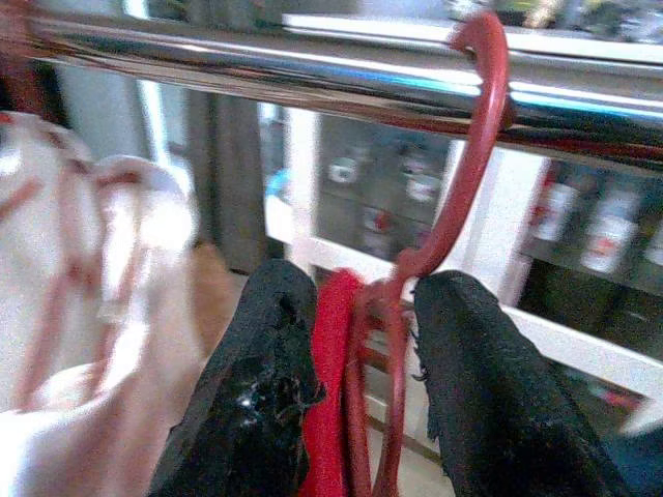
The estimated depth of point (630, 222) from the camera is 65.3 cm.
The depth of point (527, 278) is 73.1 cm.
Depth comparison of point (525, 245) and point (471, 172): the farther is point (525, 245).
